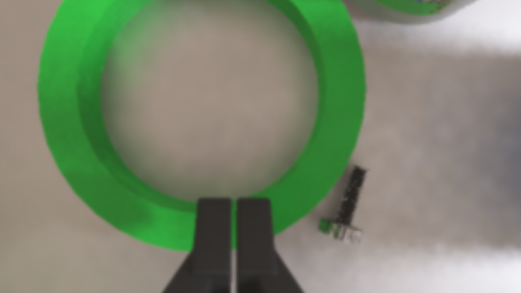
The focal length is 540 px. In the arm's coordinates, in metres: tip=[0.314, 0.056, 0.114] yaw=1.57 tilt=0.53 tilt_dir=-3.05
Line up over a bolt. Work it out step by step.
Bolt: pixel (345, 211)
Going straight down, the gripper lands at: (242, 195)
Offset right in the image: about 0.034 m
Offset up in the image: about -0.003 m
Image right, in the arm's axes = (cos(yaw), sin(yaw)) = (cos(1.57), sin(1.57)) = (0.001, 1.000)
Image up, in the arm's axes = (-sin(yaw), cos(yaw)) = (-1.000, 0.001)
Move = offset right * image right + offset up * image up = 0.034 * (0.001, 1.000) + (-0.003) * (-1.000, 0.001) = (0.003, 0.034) m
New position = tip + move = (0.314, 0.056) + (0.003, 0.034) = (0.317, 0.090) m
Length of the move = sqrt(0.003^2 + 0.034^2) = 0.034 m
Lined up before moving (within 0.02 m)? 0.034 >= 0.02, so no
